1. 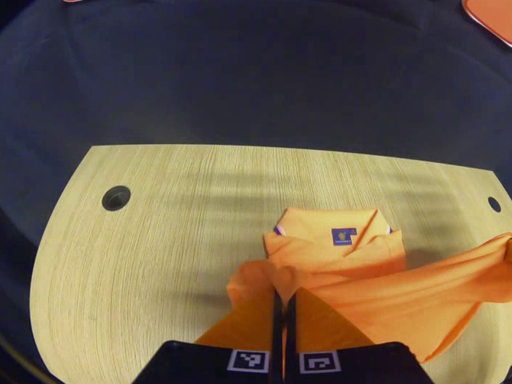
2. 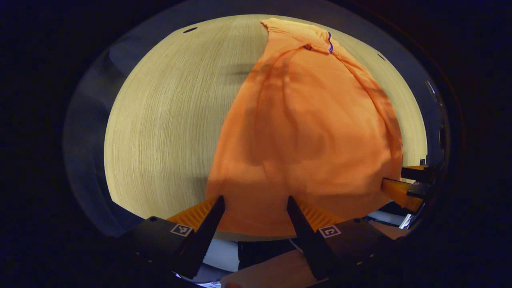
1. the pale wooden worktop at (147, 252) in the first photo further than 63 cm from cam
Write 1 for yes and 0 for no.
0
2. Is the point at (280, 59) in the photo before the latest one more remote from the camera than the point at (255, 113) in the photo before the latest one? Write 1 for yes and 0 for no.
0
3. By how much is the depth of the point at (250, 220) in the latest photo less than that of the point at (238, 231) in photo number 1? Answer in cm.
21.1 cm.
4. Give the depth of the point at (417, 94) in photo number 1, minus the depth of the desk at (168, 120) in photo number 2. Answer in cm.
13.4 cm.
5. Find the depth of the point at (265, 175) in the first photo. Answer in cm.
42.6 cm.
